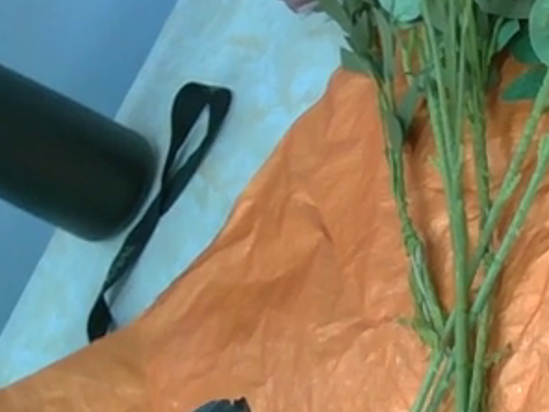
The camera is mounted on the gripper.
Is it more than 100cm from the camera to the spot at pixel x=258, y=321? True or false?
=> false
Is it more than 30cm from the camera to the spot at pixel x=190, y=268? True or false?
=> true
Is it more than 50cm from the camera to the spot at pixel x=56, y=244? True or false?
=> true
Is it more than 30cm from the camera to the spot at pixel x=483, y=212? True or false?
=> true
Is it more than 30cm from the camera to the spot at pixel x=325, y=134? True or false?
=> true
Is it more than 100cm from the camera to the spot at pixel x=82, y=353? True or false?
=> false
